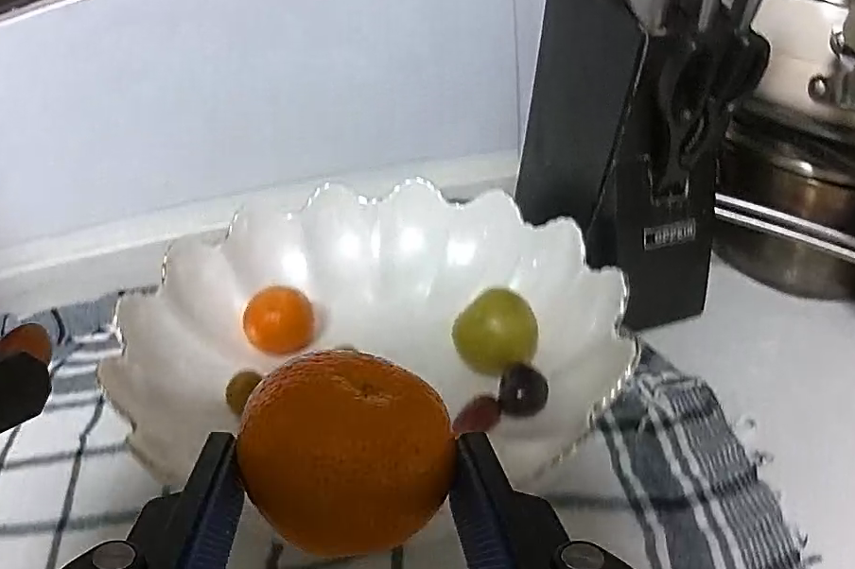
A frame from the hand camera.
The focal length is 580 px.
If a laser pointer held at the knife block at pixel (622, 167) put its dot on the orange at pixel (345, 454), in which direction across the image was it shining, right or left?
left
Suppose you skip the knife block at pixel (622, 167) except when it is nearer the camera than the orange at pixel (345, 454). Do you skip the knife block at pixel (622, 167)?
yes
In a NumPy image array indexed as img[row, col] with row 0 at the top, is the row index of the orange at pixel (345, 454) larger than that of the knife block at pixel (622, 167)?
yes
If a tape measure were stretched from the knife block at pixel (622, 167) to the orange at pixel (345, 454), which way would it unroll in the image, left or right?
left
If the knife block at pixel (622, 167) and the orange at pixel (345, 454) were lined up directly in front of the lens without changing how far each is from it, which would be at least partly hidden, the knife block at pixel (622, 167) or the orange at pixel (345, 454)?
the knife block
